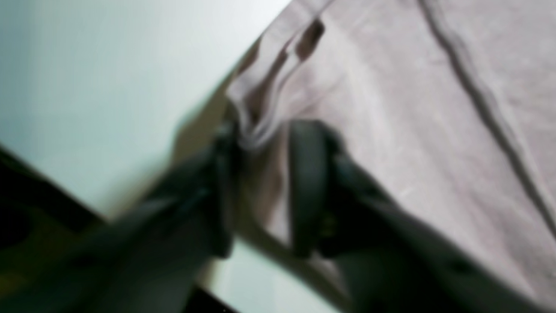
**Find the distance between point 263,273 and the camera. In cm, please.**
It's roughly 15.8 centimetres from the lens.

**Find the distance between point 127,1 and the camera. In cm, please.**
It's roughly 13.4 centimetres from the lens.

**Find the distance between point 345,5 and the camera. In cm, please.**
It's roughly 15.2 centimetres from the lens.

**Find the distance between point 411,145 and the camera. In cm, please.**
It's roughly 17.1 centimetres from the lens.

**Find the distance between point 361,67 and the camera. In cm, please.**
It's roughly 15.8 centimetres from the lens.

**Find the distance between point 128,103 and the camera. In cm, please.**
It's roughly 13.7 centimetres from the lens.

